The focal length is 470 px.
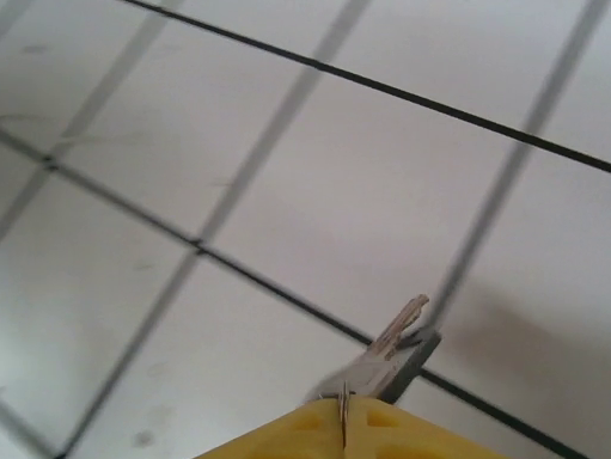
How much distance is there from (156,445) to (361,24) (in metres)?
0.201

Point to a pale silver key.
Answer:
(392, 342)

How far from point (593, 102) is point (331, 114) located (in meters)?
0.106

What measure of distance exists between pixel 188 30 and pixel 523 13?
6.40 inches

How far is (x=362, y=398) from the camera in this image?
0.087 m

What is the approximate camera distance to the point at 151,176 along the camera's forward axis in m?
0.223

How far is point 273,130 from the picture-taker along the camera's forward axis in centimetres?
21.5

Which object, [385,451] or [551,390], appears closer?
[385,451]

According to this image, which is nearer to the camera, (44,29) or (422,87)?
(422,87)

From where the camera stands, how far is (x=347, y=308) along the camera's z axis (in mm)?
176

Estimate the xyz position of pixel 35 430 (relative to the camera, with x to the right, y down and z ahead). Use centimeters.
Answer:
(-10.9, 8.1, 19.2)

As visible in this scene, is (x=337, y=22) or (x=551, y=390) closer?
(x=551, y=390)

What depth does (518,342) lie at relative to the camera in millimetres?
156

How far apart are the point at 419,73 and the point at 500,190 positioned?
0.065 meters

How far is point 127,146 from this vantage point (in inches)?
9.20

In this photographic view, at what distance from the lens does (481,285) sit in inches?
6.55

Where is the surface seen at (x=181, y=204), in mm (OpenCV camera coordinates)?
(-55, -11, 213)

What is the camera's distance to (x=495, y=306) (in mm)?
162
